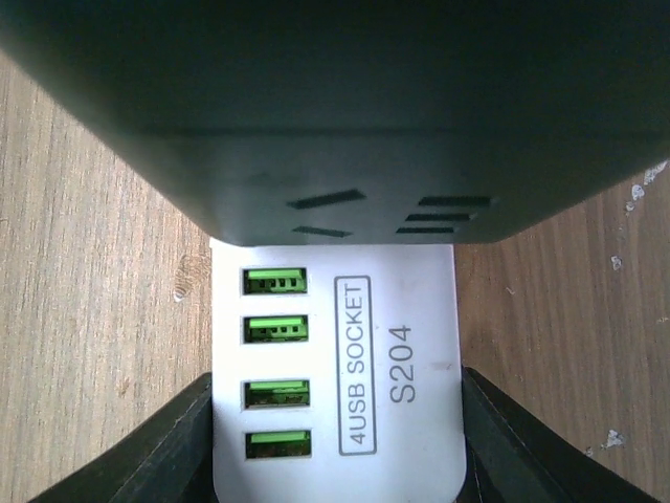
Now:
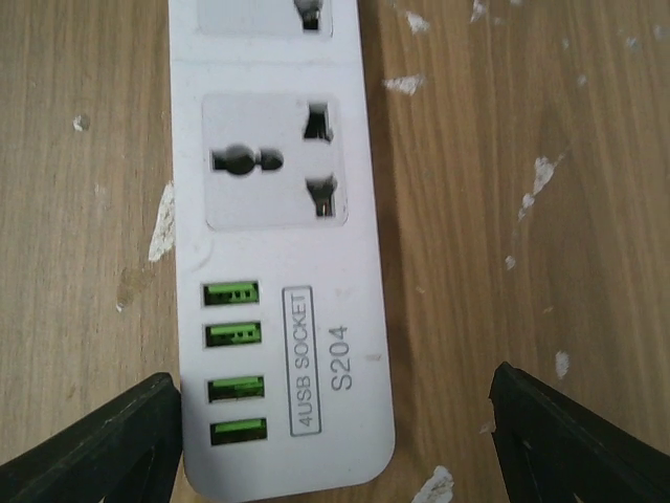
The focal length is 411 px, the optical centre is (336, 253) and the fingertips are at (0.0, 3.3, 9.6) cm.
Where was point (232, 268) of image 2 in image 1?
[278, 253]
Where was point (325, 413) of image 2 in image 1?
[381, 429]
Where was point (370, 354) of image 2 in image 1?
[437, 362]
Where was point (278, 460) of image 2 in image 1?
[324, 483]
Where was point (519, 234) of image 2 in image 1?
[627, 228]
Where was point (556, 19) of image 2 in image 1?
out of view
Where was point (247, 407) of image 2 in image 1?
[289, 416]
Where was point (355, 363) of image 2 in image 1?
[419, 371]
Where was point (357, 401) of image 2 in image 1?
[421, 418]
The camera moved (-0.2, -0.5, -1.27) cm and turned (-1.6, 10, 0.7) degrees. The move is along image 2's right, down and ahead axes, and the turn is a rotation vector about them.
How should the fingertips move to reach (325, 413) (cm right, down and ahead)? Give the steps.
Match in image 1: (381, 429)
Lens distortion: small, but the point shifts too little to triangulate reliably
Estimated depth ~ 9.6 cm
Right of the camera = (x - centre x) * depth / focal length = (325 - 336) * 9.6 / 411 = -0.3 cm
Down from the camera = (y - centre y) * depth / focal length = (413 - 253) * 9.6 / 411 = 3.7 cm
From the fingertips = (right, down, depth) - fingertips = (-0.3, 3.7, 9.6) - (0.0, 3.3, 9.6) = (-0.3, 0.4, 0.0) cm
Would closing now pinch that exact spot? yes
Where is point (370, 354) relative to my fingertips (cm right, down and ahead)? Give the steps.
Match in image 1: (437, 362)
Lens distortion: small
With the camera's turn undone = (437, 362) rotated by (1.6, -10, -0.7) degrees = (364, 346)
Disparity in y = 346 - 354 = -8 px, too small to triangulate
Estimated depth ~ 10.0 cm
Right of the camera = (x - centre x) * depth / focal length = (370 - 336) * 10.0 / 411 = 0.8 cm
Down from the camera = (y - centre y) * depth / focal length = (354 - 253) * 10.0 / 411 = 2.5 cm
From the fingertips = (right, down, depth) - fingertips = (0.8, 2.5, 10.0) - (0.0, 3.3, 9.6) = (0.8, -0.8, 0.4) cm
Would closing now pinch that exact spot? maybe
